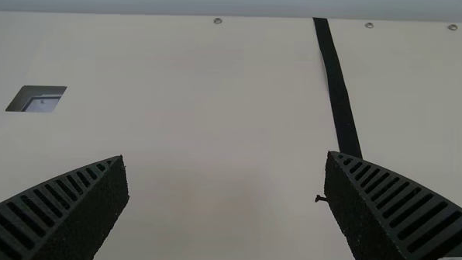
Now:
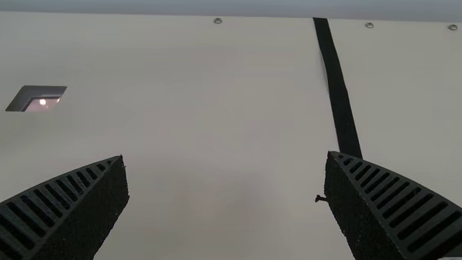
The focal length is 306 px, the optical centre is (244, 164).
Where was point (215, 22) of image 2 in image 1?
[215, 22]
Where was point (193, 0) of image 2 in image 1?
[193, 0]
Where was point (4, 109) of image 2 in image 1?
[4, 109]
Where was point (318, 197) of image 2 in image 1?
[318, 197]
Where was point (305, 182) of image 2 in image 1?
[305, 182]
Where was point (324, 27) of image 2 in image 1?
[324, 27]
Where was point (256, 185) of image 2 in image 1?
[256, 186]
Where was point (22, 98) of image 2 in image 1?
[21, 98]
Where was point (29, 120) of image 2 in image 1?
[28, 121]
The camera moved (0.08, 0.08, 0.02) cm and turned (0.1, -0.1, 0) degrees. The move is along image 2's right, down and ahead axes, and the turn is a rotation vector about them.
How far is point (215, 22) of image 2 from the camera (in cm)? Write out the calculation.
Match in image 1: (215, 22)
Lens distortion: small
Corrected for the turn = (215, 22) rotated by (-0.1, 0.1, 0) degrees = (216, 23)
Disparity in x = 216 - 215 = 1 px, too small to triangulate
Depth by eye: about 51.7 cm
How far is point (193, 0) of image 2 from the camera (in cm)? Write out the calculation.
Match in image 1: (193, 0)
Lens distortion: small
Corrected for the turn = (193, 0) rotated by (-0.1, 0.1, 0) degrees = (194, 1)
Disparity in x = 194 - 193 = 1 px, too small to triangulate
Depth by eye: about 55.2 cm
